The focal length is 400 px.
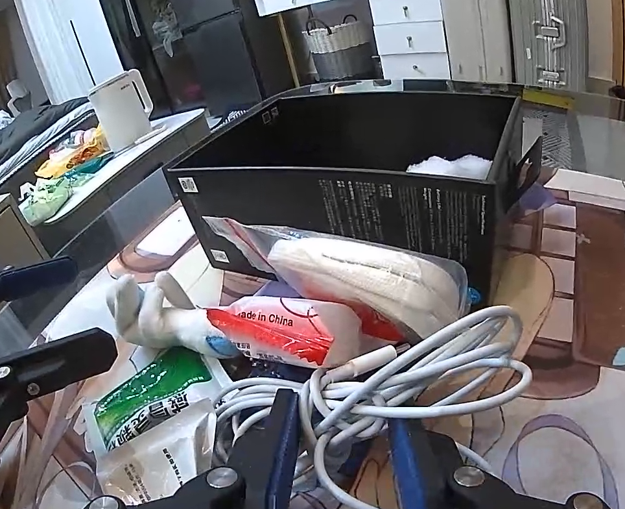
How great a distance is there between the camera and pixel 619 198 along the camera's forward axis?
0.22m

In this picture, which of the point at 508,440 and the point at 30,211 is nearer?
the point at 508,440

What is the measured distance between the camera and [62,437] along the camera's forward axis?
17.2 centimetres

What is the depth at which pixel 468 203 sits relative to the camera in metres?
0.14

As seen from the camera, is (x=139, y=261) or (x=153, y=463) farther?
(x=139, y=261)

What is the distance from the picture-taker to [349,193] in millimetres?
162

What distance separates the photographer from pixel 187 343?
7.04 inches

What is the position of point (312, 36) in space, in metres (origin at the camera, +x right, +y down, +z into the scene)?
(-0.019, -1.157, 1.878)

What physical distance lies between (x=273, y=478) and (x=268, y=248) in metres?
0.10

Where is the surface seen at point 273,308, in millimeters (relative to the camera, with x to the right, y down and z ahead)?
(-14, 19, 138)

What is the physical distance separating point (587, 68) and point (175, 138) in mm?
1647

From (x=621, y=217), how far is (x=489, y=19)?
1669 millimetres

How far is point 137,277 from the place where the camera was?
27.8cm

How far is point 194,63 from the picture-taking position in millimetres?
2317

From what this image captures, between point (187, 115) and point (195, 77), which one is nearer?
point (187, 115)

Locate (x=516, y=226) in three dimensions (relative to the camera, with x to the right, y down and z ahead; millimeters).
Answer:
(123, -20, 221)

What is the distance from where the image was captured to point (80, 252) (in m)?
0.36

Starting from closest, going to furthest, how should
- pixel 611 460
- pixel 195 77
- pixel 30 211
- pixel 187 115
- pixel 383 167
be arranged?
pixel 611 460
pixel 383 167
pixel 30 211
pixel 187 115
pixel 195 77

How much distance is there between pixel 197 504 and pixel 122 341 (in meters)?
0.19

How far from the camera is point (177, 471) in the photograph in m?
0.12

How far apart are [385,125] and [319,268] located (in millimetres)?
157

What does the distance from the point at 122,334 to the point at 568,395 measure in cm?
21.7

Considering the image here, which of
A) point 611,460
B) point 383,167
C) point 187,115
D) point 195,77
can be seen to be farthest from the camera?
point 195,77
